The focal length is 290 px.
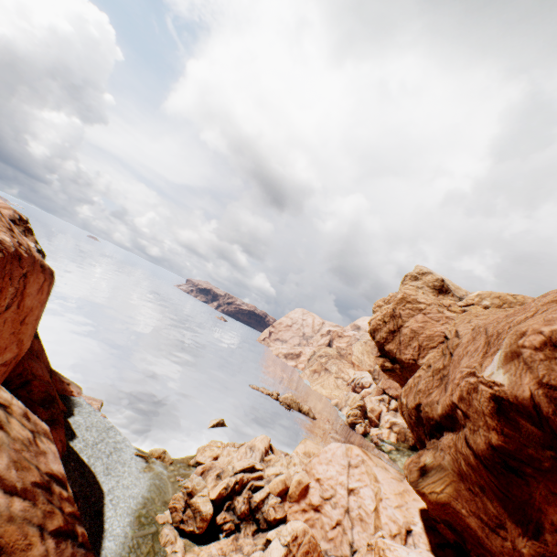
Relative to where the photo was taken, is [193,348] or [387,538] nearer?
[387,538]

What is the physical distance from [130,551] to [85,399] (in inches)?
770

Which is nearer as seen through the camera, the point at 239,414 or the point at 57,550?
the point at 57,550

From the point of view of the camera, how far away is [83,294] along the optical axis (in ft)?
250

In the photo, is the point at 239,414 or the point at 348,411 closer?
the point at 239,414

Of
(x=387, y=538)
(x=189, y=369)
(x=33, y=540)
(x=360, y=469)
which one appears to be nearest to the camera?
(x=33, y=540)

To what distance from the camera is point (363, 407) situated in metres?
79.1

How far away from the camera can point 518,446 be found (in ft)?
41.6

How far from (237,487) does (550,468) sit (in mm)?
21617

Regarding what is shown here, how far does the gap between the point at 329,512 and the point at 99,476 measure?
58.9 ft

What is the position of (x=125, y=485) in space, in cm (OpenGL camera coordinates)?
(-1192, -1613, -2272)

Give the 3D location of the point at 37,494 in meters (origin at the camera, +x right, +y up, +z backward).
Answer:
(-3.13, -2.81, -3.78)

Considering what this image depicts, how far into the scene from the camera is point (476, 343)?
16.9m

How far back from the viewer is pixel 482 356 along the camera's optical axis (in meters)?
15.2

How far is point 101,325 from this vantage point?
59.9 m

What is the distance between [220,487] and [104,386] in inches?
879

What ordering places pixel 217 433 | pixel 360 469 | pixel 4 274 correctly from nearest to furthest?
pixel 4 274 < pixel 360 469 < pixel 217 433

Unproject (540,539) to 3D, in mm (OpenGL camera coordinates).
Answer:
(11012, -10970, -12536)

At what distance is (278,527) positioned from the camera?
70.5 feet

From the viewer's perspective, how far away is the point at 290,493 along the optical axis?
81.2 feet

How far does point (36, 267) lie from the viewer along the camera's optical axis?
61.3 ft

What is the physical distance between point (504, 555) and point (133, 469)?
25.7 metres

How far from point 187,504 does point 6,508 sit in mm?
24270
